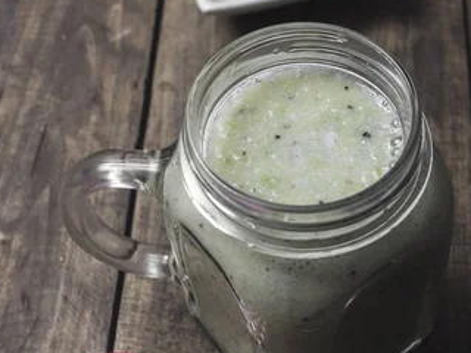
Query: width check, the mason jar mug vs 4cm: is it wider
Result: Yes.
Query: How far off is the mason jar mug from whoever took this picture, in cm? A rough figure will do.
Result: Close to 50cm.
